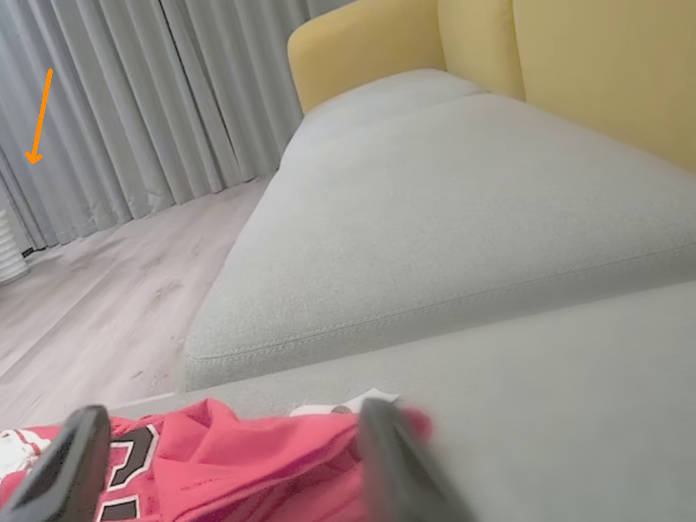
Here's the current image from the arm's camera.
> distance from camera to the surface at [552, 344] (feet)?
1.2
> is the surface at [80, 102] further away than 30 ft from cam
no
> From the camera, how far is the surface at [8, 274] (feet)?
10.2
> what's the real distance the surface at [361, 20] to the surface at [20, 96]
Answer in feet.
7.0
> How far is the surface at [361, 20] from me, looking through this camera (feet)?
8.9
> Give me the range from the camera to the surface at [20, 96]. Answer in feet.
11.7
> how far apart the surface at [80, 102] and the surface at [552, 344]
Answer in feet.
12.4
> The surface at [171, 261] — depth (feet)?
8.2
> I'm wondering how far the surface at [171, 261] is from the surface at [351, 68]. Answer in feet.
3.6
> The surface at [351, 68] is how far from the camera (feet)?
9.2
